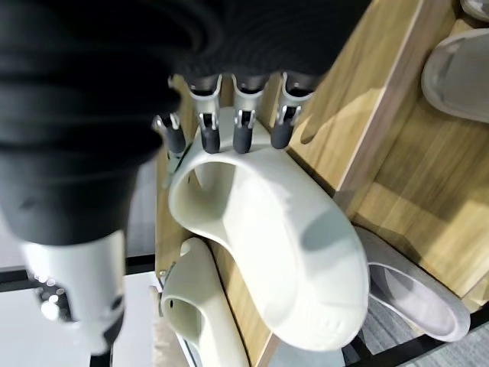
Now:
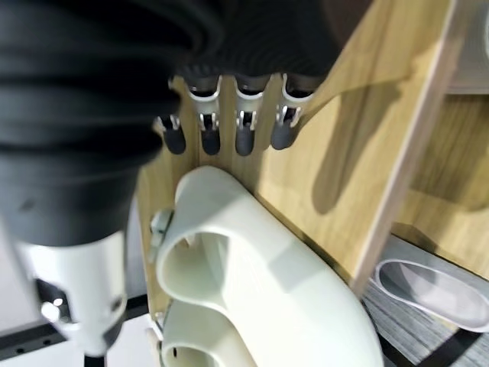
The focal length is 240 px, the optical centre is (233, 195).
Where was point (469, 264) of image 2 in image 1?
[446, 279]
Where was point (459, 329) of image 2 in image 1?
[424, 334]
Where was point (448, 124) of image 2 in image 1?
[454, 146]
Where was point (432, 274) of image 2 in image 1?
[411, 282]
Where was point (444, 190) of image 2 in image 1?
[438, 208]
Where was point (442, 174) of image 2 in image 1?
[440, 193]
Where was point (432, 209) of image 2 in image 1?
[425, 224]
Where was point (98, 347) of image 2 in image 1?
on the gripper
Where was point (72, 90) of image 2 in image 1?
on the gripper
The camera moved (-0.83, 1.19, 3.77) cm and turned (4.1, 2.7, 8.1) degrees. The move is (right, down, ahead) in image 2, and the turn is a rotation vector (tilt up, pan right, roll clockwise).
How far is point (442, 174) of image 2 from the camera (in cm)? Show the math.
Match in image 1: (440, 193)
Lens distortion: small
Without the rotation = (440, 193) rotated by (-4.1, -2.7, -8.1) degrees = (420, 183)
Disparity in x = 420 − 442 = -22 px
Pixels from centre = 420 − 233 = 187 px
Depth = (focal length × move right − pixels from centre × move ahead) ÷ disparity = (240 × (-0.83) − 187 × 3.77) ÷ (-22) = (-199.2 − 704.99) ÷ (-22) = -904.19 ÷ (-22) = 41.1 cm
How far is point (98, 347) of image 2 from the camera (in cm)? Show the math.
Match in image 1: it moves with the camera, so can't triangulate
Depth by eye ≈ 8.8 cm
